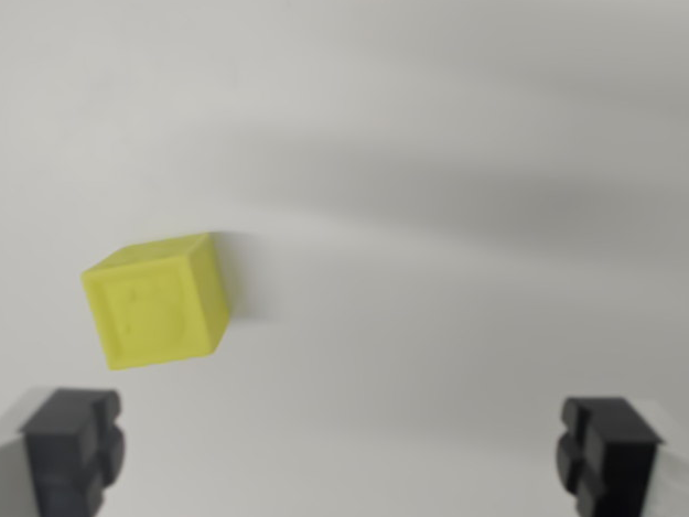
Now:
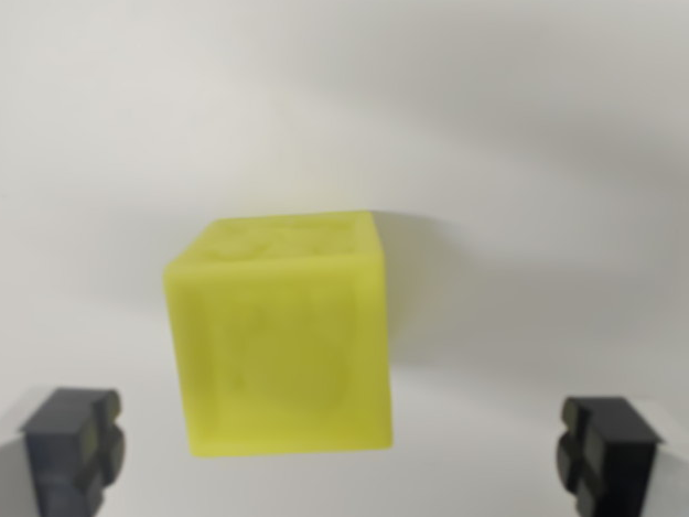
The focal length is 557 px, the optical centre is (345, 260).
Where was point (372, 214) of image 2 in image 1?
[209, 234]
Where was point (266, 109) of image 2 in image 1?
[140, 183]
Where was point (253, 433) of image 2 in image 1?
[139, 355]
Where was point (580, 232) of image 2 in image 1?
[330, 230]
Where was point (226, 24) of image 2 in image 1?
[111, 141]
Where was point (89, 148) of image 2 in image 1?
[46, 215]
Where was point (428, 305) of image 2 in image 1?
[253, 283]
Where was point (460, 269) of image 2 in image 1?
[267, 259]
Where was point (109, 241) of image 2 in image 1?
[63, 266]
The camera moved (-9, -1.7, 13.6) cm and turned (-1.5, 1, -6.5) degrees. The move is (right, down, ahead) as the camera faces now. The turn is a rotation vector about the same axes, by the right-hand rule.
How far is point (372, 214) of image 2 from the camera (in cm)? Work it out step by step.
Same point in image 1: (209, 234)
Lens distortion: small
Without the rotation = (209, 234) rotated by (1.5, -1, 6.5) degrees = (203, 203)
Shift in x = 203 - 372 = -169 px
Pixels from centre = 203 - 345 = -142 px
Depth = (focal length × move right - pixels from centre × move ahead) / shift = (557 × (-9) - (-142) × 13.6) / (-169) = (-5013 - (-1931.2)) / (-169) = -3081.8 / (-169) = 18.2 cm
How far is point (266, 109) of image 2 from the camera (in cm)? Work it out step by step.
Same point in image 1: (140, 183)
Lens distortion: small
Without the rotation = (140, 183) rotated by (1.5, -1, 6.5) degrees = (139, 144)
Shift in x = 139 - 266 = -127 px
Pixels from centre = 139 - 345 = -206 px
Depth = (focal length × move right - pixels from centre × move ahead) / shift = (557 × (-9) - (-206) × 13.6) / (-127) = (-5013 - (-2801.6)) / (-127) = -2211.4 / (-127) = 17.4 cm
